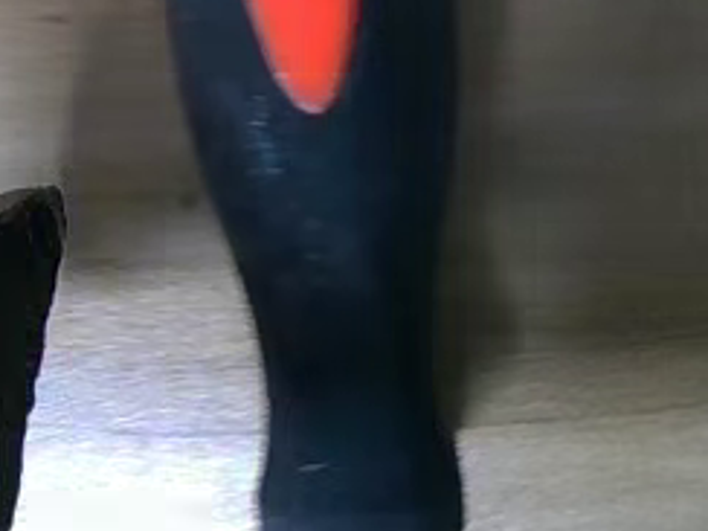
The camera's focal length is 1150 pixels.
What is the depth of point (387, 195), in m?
0.094
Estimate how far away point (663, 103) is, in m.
0.112
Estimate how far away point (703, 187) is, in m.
0.113
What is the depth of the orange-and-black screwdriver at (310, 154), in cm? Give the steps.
Real span: about 2.1 cm
Edges: (201, 165), (452, 142)
Span in the image = sqrt((452 - 201)^2 + (165 - 142)^2) = 252 px
Distance = focal length * real span / span in the image = 1150 * 2.1 / 252 = 9.6 cm
